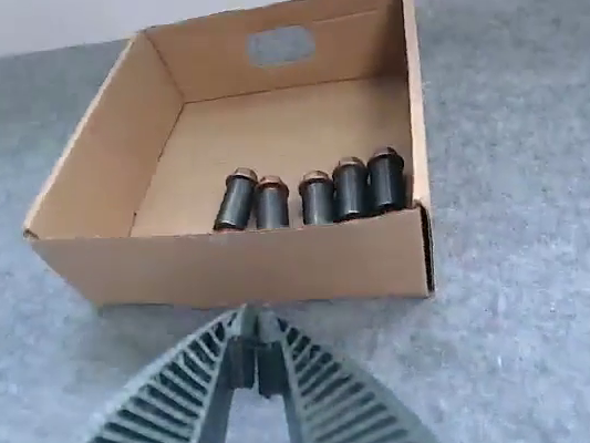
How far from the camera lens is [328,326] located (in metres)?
0.243

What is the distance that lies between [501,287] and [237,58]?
24.8 centimetres

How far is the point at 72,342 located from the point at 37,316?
0.040 metres

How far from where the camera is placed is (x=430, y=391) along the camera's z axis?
207mm

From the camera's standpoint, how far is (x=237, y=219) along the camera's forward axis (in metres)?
0.286

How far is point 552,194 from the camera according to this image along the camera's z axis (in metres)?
0.250

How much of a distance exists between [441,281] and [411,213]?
6.1cm

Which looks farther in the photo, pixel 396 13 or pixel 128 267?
pixel 396 13

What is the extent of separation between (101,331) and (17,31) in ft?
1.331

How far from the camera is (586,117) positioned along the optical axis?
277 mm

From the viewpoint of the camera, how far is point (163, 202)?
13.50 inches

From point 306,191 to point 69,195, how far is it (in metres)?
0.130

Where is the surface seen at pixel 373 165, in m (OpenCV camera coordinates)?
(0.044, -0.031, 0.279)

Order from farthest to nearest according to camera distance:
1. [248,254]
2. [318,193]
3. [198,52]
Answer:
1. [198,52]
2. [318,193]
3. [248,254]

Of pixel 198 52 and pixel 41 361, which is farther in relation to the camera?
pixel 198 52

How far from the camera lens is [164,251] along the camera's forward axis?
23.7 centimetres

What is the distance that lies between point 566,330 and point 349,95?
0.219 m

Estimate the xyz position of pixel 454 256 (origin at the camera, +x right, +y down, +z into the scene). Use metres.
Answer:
(0.079, 0.017, 0.245)

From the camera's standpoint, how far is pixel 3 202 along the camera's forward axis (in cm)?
40.7

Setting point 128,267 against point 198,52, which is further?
point 198,52

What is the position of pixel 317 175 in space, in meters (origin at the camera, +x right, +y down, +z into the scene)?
(0.013, -0.026, 0.285)

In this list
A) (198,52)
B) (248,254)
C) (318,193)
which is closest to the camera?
(248,254)

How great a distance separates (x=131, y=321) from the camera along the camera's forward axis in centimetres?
28.5
